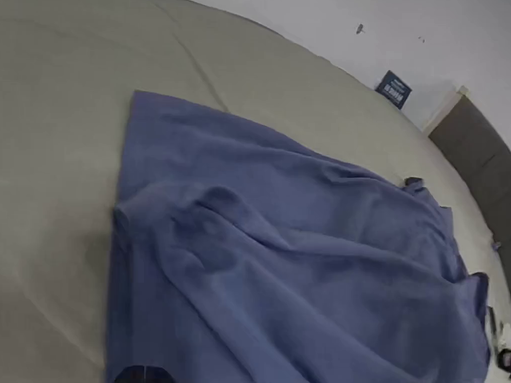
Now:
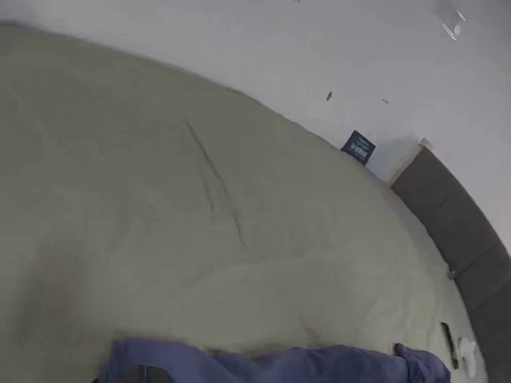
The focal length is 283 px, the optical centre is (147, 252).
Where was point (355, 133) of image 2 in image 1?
[389, 72]
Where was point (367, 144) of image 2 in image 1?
[403, 86]
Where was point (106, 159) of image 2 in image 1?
[46, 113]
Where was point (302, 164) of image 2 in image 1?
[336, 105]
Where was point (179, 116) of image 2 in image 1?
[170, 44]
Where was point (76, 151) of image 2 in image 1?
[4, 109]
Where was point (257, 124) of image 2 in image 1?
[277, 56]
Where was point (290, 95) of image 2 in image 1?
[314, 26]
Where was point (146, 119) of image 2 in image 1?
[120, 50]
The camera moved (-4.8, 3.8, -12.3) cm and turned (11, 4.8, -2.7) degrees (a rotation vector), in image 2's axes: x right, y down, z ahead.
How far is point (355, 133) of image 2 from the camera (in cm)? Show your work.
In image 1: (389, 72)
Lens distortion: too large to triangulate
Depth ≈ 102.2 cm
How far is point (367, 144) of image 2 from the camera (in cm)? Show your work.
In image 1: (403, 86)
Lens distortion: too large to triangulate
Depth ≈ 104.4 cm
